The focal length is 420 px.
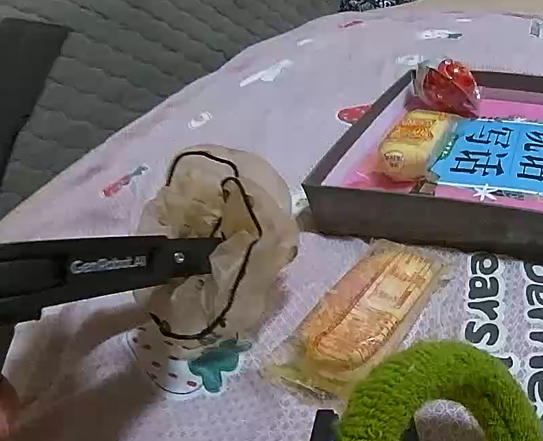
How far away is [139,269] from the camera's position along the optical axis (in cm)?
13.3

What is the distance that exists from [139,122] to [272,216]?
18.46 inches

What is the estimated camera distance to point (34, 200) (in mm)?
516

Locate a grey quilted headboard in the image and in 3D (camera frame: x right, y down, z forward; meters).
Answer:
[96,5], at (-0.330, -0.396, 0.642)

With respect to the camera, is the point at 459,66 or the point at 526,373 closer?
the point at 526,373

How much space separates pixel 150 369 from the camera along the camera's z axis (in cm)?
21.1

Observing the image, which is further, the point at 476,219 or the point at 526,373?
the point at 476,219

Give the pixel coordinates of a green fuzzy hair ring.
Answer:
[440,438]

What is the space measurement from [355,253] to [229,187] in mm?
86

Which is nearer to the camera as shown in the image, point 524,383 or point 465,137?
point 524,383

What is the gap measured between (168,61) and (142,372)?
693 millimetres

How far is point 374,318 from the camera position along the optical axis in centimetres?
16.9

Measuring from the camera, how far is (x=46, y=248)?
10.9cm

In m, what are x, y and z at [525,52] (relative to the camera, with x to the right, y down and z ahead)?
(0.311, -0.243, 0.453)

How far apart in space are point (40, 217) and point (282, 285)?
34.6cm

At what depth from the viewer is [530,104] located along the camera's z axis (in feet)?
1.125

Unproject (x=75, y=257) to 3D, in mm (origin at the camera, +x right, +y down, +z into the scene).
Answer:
(-58, 8, 114)

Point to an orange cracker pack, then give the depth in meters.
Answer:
[370, 306], 0.175 meters

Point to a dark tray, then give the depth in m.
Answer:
(536,239), 0.193 m

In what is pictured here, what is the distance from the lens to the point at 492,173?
0.270 metres

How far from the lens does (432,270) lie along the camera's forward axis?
0.187m
